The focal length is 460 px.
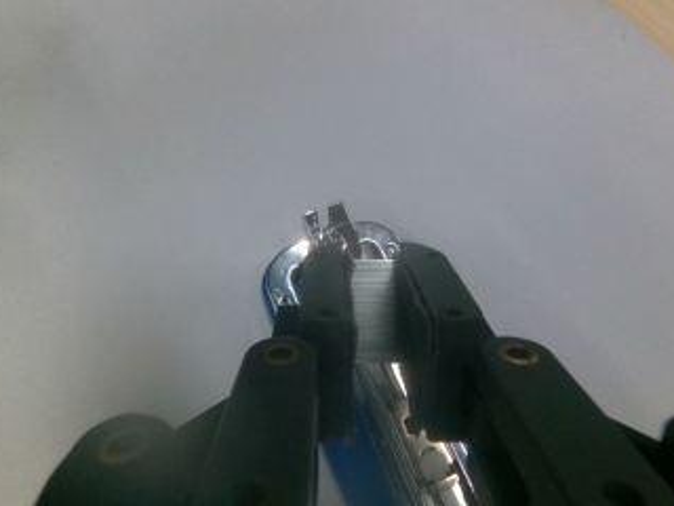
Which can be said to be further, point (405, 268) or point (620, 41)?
point (620, 41)

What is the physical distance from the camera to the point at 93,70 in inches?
9.72

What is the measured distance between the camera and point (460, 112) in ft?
0.729

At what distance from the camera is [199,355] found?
0.172 metres

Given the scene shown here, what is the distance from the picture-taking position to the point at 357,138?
217mm

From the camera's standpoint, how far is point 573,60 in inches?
9.23

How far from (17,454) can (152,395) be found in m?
0.050

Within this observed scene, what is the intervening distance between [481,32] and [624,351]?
17.6 centimetres

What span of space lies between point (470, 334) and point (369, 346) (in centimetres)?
2.7

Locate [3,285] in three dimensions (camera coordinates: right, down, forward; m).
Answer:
(-0.141, 0.014, 0.189)

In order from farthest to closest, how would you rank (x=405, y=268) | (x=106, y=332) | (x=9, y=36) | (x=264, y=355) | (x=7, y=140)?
1. (x=9, y=36)
2. (x=7, y=140)
3. (x=106, y=332)
4. (x=405, y=268)
5. (x=264, y=355)

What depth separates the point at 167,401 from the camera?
0.165 metres

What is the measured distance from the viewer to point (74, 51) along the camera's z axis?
255 mm

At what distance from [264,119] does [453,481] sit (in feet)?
0.581

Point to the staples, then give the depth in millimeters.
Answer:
[373,310], 99 millimeters

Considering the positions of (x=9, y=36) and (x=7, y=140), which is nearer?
(x=7, y=140)

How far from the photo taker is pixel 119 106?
234mm

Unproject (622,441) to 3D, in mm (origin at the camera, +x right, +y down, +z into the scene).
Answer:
(33, 22, 52)
